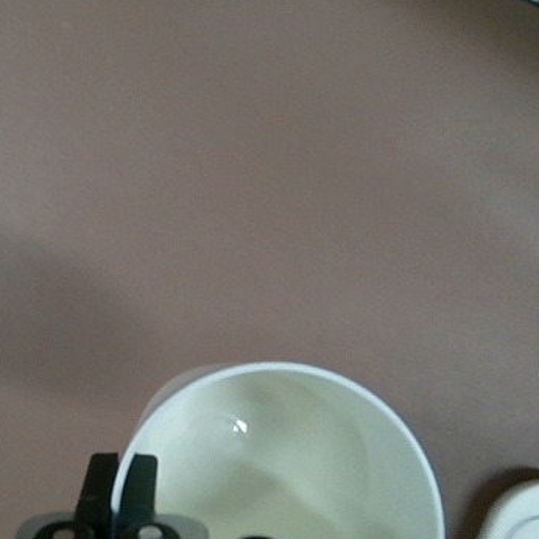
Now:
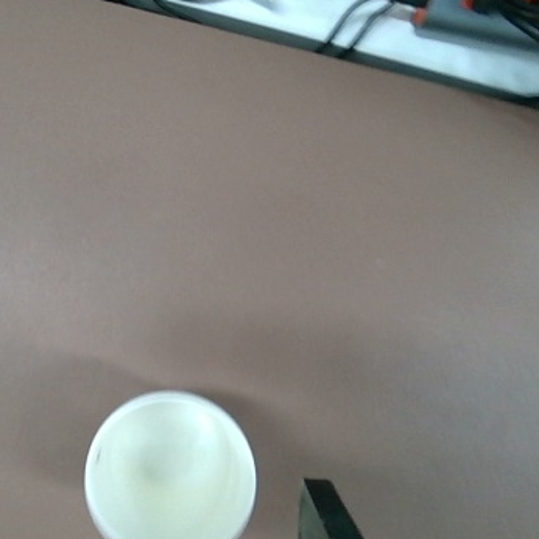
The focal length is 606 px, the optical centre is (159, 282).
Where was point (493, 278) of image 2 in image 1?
[185, 63]
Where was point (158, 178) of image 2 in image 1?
out of view
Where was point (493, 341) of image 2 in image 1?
[170, 131]
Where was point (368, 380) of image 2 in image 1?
[28, 148]
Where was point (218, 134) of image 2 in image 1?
out of view
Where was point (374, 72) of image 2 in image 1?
out of view
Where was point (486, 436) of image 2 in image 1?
[142, 230]
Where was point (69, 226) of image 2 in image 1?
out of view
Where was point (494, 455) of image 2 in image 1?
[146, 251]
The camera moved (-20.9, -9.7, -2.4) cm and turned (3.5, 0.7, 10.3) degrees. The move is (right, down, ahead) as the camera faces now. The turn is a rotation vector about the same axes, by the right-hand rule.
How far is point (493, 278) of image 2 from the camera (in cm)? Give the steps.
Match in image 1: (185, 63)
Lens distortion: small
Corrected for the turn = (185, 63) rotated by (-3.5, -0.7, -10.3) degrees = (142, 103)
Disparity in x = 142 - 493 = -351 px
Pixels from centre = 142 - 159 = -17 px
Depth = (focal length * move right - pixels from centre * move ahead) / disparity = (606 * (-20.9) - (-17) * (-2.4)) / (-351) = (-12665.4 - 40.8) / (-351) = -12706.2 / (-351) = 36.2 cm
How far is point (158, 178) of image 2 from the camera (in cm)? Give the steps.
Match in image 1: out of view, so can't triangulate
Depth ~ 36.5 cm
